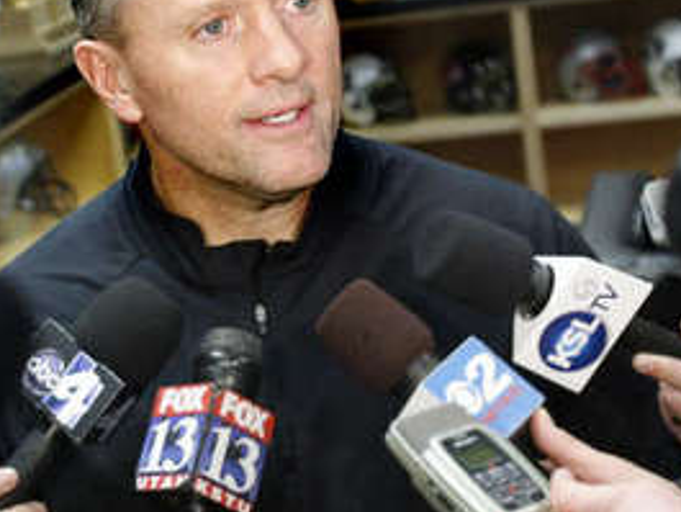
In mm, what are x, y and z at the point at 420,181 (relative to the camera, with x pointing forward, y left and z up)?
(1795, -89, 84)

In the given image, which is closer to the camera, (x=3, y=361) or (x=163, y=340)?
(x=3, y=361)

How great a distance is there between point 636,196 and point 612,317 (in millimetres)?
954

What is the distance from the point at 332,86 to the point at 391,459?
1.40 feet

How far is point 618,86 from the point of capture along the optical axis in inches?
204

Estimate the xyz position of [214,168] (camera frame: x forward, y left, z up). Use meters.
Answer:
(1.71, 0.14, 0.10)

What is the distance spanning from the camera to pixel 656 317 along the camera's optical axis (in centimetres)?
208

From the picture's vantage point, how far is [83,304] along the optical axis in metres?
1.71

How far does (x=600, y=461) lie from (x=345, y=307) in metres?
0.28

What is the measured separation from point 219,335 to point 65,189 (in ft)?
8.72

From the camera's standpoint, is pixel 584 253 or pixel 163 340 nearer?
pixel 163 340

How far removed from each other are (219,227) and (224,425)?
0.39m

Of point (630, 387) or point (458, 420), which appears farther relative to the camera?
point (630, 387)

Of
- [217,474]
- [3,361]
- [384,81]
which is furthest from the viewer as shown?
[384,81]

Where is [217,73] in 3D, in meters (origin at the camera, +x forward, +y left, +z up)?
(1.73, 0.14, 0.20)

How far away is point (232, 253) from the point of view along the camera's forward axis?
1.71 metres

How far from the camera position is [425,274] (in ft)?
4.88

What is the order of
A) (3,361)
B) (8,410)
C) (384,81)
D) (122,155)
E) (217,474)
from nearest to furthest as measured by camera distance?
(3,361) → (217,474) → (8,410) → (122,155) → (384,81)

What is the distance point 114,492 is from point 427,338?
15.6 inches

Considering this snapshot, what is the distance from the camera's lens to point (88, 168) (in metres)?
4.27

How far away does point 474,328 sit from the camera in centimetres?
171

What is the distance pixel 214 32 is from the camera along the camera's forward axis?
176cm

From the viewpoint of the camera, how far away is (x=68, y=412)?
1437 millimetres
